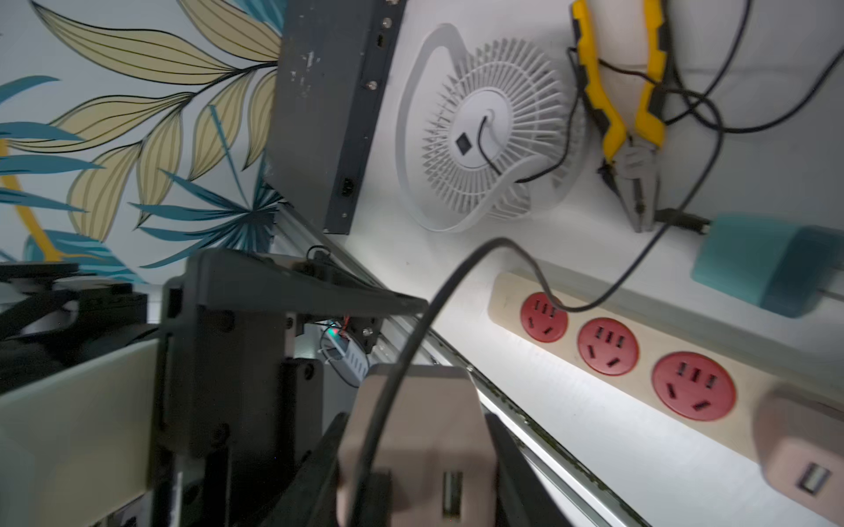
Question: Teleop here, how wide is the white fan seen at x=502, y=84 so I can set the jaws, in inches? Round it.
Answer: 6

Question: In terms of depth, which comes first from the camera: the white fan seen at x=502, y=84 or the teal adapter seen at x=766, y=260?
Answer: teal adapter

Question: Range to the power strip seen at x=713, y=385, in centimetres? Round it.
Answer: 17

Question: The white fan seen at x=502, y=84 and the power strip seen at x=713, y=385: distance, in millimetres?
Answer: 223

